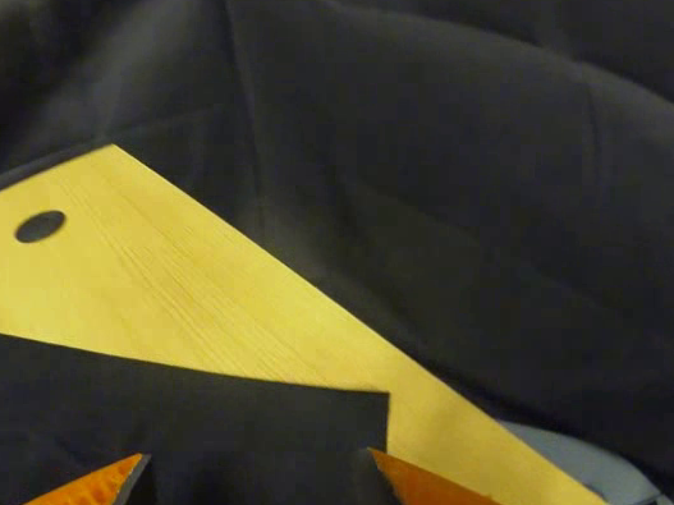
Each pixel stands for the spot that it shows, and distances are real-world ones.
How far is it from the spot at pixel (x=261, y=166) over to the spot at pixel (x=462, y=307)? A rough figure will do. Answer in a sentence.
A straight line from the spot at pixel (x=261, y=166) to the spot at pixel (x=462, y=307) would be 54 centimeters long.
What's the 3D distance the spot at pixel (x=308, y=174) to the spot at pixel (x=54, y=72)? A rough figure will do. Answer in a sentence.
A straight line from the spot at pixel (x=308, y=174) to the spot at pixel (x=54, y=72) would be 52 centimeters long.
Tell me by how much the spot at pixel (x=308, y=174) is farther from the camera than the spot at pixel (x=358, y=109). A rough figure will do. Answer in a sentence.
Along the optical axis, the spot at pixel (x=308, y=174) is offset behind the spot at pixel (x=358, y=109) by 16 centimeters.
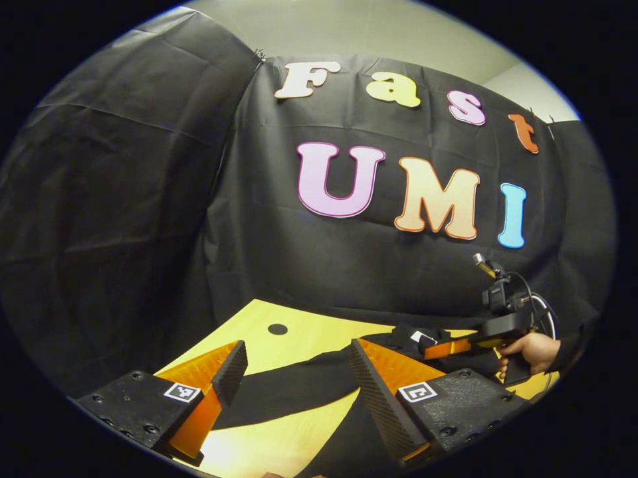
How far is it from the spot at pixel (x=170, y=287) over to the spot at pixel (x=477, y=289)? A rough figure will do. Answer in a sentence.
A straight line from the spot at pixel (x=170, y=287) to the spot at pixel (x=477, y=289) would be 113 centimeters long.
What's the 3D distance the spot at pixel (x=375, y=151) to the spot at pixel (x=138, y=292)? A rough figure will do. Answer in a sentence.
A straight line from the spot at pixel (x=375, y=151) to the spot at pixel (x=138, y=292) would be 92 centimeters long.
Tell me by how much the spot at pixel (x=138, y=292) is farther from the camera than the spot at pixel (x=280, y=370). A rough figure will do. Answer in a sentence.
Along the optical axis, the spot at pixel (x=138, y=292) is offset behind the spot at pixel (x=280, y=370) by 8 centimeters.
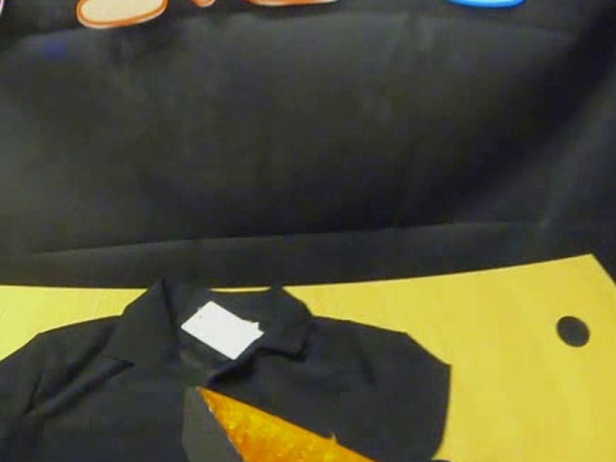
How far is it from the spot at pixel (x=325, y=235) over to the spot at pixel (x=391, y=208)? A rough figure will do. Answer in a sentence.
A straight line from the spot at pixel (x=325, y=235) to the spot at pixel (x=391, y=208) would be 12 centimeters long.
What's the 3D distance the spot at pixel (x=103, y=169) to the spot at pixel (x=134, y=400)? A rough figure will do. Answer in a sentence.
A straight line from the spot at pixel (x=103, y=169) to the spot at pixel (x=134, y=400) would be 40 centimeters long.
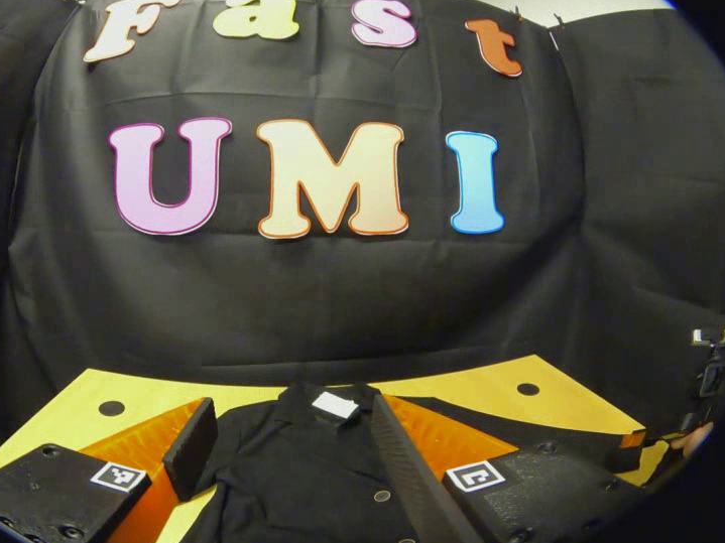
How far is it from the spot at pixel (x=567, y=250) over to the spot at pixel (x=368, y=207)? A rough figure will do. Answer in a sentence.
A straight line from the spot at pixel (x=567, y=250) to the spot at pixel (x=368, y=207) would be 65 centimeters long.
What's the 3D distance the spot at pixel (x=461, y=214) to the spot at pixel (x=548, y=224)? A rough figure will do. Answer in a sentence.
A straight line from the spot at pixel (x=461, y=214) to the spot at pixel (x=548, y=224) would be 31 centimeters long.
